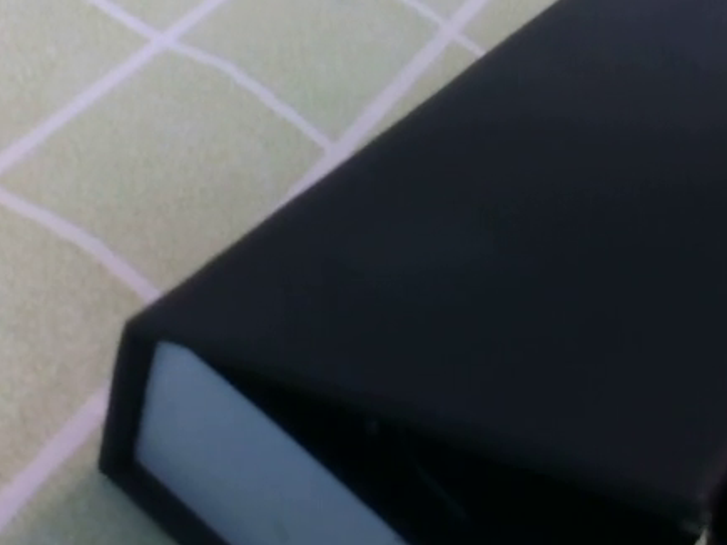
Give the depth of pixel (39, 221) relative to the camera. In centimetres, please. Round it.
About 16 cm.
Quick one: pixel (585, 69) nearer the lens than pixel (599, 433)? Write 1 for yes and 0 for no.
0
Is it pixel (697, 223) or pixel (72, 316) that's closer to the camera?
Pixel (697, 223).
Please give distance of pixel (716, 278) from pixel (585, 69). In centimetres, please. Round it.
About 5 cm.
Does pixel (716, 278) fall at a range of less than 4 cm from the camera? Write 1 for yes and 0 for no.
0
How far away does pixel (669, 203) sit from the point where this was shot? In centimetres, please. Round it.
About 12 cm.
